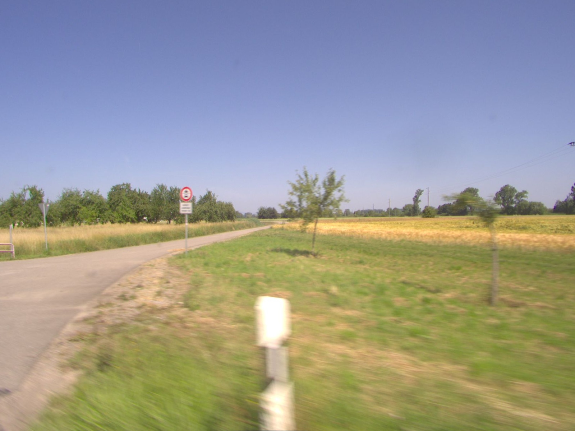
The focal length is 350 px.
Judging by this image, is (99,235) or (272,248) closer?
(272,248)

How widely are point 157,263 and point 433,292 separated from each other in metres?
9.28

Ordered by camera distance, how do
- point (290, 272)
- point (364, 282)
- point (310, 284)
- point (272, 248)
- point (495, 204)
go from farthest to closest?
point (272, 248), point (290, 272), point (364, 282), point (310, 284), point (495, 204)

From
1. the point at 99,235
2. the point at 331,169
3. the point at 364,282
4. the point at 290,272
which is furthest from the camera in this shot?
the point at 99,235

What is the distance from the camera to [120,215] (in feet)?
218

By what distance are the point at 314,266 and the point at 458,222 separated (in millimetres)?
46719

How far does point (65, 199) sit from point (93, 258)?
215 feet

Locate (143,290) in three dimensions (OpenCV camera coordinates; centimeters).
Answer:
(-333, 166, 796)

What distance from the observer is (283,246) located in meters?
23.9

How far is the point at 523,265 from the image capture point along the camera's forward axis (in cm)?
1551

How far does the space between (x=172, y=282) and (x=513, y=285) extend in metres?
11.5

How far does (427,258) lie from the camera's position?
60.9 ft

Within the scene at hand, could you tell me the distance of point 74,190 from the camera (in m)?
72.6

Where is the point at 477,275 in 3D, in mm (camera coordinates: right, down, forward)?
(7597, 2325, 14589)

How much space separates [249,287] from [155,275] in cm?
313

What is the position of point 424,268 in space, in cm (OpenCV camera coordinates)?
(625, 236, 1649)

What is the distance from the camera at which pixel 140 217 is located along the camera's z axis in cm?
7613

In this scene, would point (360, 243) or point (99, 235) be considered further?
point (99, 235)

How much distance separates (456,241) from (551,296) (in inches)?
503

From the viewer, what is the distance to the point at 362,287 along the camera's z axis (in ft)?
33.3

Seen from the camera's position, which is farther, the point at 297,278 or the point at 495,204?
the point at 297,278

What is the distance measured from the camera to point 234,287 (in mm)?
8514

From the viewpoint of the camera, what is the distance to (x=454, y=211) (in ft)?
34.0
